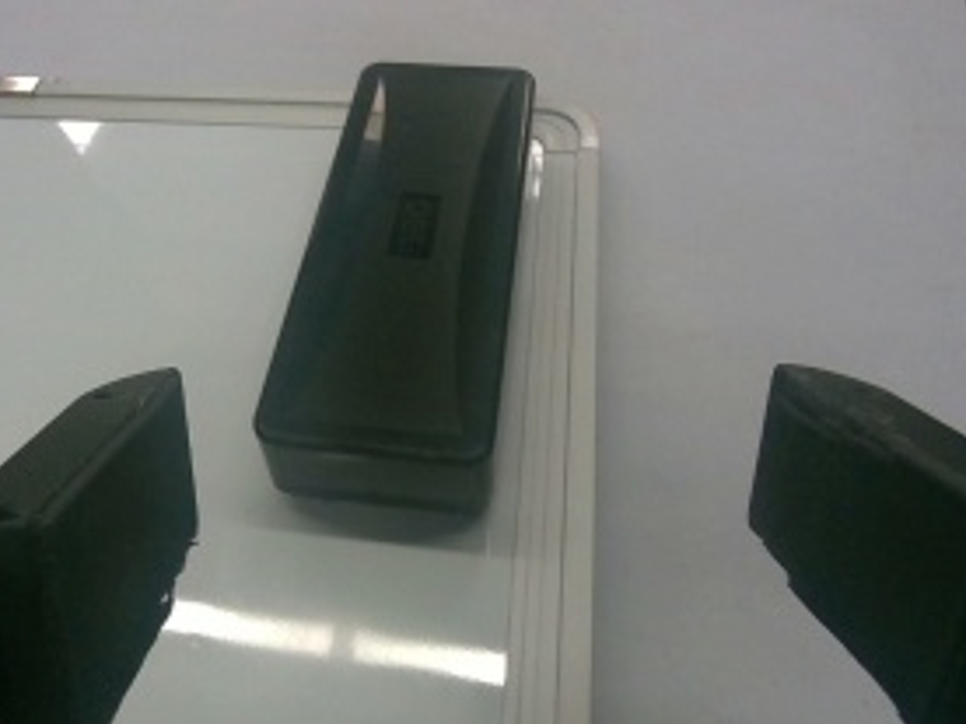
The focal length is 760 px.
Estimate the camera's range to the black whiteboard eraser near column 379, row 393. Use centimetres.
16.3 cm
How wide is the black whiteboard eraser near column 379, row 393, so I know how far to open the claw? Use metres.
0.050 m
